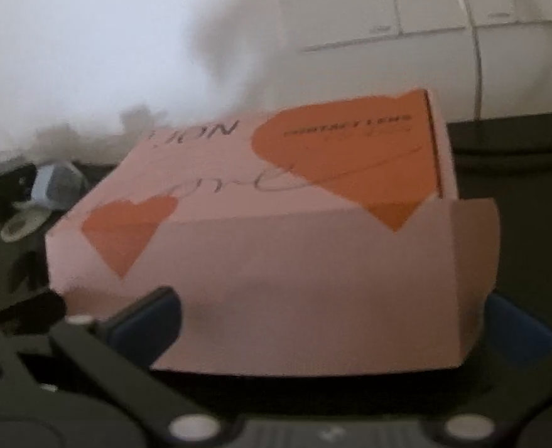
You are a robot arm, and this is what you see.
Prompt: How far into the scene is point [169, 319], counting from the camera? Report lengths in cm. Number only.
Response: 12.4

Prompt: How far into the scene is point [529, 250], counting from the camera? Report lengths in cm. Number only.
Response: 19.2

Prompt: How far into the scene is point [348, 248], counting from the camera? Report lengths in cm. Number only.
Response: 13.7

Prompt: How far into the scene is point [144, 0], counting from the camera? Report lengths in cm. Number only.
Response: 34.2

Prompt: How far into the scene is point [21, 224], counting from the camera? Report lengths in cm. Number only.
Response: 36.8

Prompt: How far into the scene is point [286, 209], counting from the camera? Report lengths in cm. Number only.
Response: 14.4

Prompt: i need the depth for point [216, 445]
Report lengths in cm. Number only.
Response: 5.6

